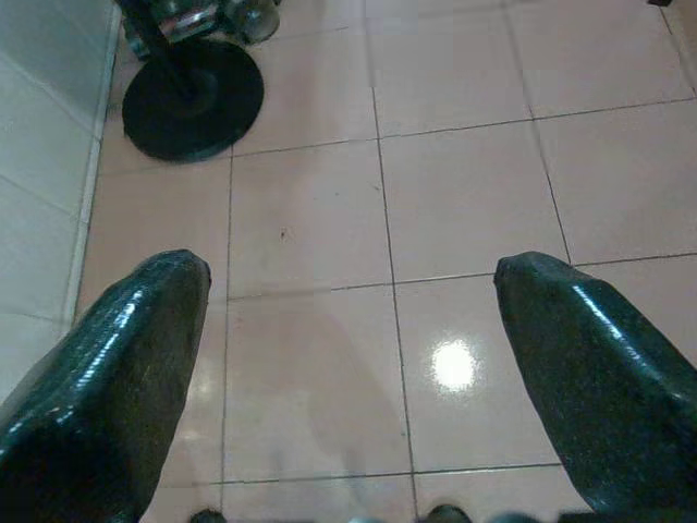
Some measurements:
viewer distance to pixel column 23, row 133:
740 mm
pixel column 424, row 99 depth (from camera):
878 mm
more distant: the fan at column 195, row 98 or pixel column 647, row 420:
The fan at column 195, row 98
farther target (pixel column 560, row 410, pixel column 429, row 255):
Pixel column 429, row 255
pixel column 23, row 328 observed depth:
717 mm
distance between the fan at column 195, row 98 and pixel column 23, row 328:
533 mm
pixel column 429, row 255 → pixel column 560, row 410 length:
707 mm
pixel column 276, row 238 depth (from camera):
824 mm
